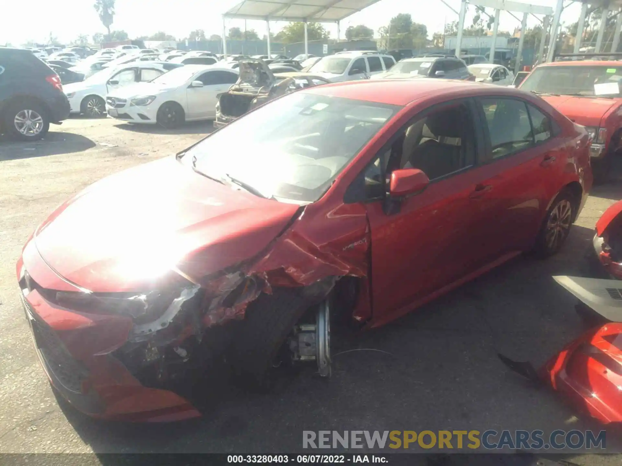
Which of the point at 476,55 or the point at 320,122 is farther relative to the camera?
the point at 476,55

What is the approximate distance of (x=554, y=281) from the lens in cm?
423

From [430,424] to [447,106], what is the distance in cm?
207

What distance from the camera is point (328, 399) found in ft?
9.30

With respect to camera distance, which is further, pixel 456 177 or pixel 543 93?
pixel 543 93

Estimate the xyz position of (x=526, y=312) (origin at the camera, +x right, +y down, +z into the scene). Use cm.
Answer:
(166, 61, 377)

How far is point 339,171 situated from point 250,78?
8847mm

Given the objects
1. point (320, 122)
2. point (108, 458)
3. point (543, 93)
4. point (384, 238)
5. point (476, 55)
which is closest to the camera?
point (108, 458)

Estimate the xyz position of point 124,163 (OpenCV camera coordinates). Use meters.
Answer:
(-3.19, -1.20, 8.41)

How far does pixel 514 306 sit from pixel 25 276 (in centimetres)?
336

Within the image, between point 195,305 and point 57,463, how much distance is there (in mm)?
1032

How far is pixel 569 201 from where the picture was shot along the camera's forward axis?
455 cm

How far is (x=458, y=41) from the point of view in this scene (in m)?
18.3

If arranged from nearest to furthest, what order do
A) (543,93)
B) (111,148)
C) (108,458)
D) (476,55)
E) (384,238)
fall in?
(108,458)
(384,238)
(543,93)
(111,148)
(476,55)

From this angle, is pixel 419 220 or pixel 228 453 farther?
pixel 419 220

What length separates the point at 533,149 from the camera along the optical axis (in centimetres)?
398

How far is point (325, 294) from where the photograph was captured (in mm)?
2666

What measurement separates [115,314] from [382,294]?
1526 mm

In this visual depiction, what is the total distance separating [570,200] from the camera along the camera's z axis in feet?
14.9

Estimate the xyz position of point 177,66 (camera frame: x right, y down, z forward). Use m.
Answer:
(-4.69, -5.87, 17.22)

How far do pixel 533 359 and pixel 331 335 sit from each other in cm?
133

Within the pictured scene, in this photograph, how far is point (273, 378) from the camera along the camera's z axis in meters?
2.77

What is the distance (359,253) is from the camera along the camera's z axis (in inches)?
109
